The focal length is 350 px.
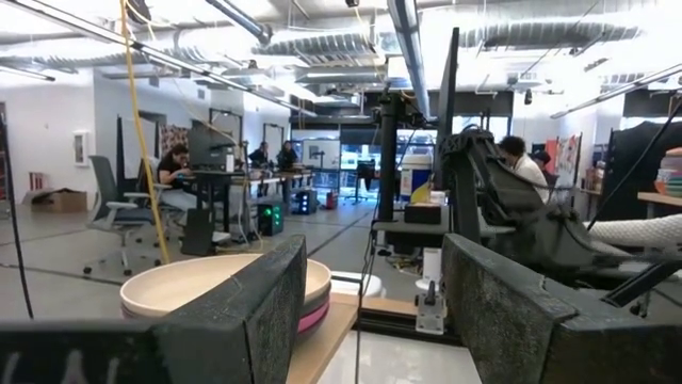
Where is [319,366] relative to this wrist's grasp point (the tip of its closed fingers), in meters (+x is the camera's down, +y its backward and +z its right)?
(0.134, -0.197, -0.032)

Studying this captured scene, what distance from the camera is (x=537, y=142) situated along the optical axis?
574.9cm

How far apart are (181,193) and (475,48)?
398.2cm

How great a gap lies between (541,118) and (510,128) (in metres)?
0.52

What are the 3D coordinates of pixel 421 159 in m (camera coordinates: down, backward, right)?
(-0.125, -1.210, 0.272)

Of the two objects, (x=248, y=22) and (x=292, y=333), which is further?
(x=248, y=22)

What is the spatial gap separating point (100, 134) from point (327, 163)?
11.967ft

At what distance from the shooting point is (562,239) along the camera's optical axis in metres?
0.43

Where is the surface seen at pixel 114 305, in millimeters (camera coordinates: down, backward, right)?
(855, -2644, -1775)

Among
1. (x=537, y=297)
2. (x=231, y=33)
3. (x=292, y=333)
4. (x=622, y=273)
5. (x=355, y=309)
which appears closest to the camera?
(x=537, y=297)

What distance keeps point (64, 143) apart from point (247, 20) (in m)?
3.80

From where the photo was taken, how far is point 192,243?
4047mm

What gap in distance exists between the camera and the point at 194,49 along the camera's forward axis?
4651 mm

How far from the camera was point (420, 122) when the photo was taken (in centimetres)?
121.4

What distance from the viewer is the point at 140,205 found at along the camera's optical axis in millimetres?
3551

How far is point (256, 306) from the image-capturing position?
0.211ft

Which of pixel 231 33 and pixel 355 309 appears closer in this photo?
pixel 355 309

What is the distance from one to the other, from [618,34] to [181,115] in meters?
6.00

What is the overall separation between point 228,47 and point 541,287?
17.225 feet

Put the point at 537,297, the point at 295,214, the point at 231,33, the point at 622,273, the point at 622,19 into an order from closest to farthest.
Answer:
the point at 537,297 < the point at 622,273 < the point at 622,19 < the point at 231,33 < the point at 295,214

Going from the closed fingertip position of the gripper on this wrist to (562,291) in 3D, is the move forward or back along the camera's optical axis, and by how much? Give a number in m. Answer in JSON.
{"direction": "back", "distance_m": 0.042}

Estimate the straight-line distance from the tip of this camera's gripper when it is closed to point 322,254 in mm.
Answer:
4048

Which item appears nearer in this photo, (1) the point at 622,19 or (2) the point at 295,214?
(1) the point at 622,19

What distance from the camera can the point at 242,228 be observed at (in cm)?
460.8

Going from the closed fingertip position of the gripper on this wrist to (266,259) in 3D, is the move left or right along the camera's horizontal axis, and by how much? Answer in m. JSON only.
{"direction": "left", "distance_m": 0.029}

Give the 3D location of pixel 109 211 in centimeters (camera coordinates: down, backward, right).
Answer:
(16.4, -339.5, -232.9)

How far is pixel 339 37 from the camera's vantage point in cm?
426.8
